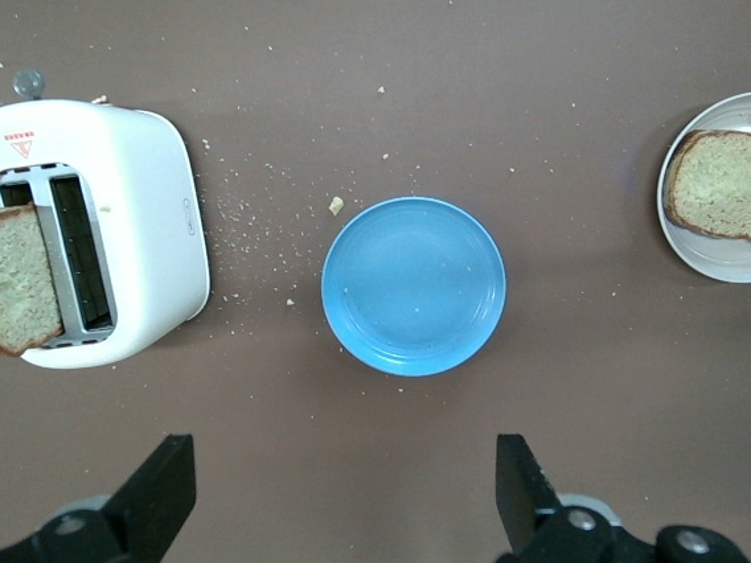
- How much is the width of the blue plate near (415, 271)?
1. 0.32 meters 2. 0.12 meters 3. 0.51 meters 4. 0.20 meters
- 4. 0.20 meters
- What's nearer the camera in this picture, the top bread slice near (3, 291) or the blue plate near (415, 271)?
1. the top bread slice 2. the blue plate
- 1. the top bread slice
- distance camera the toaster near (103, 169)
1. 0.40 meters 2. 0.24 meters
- 1. 0.40 meters
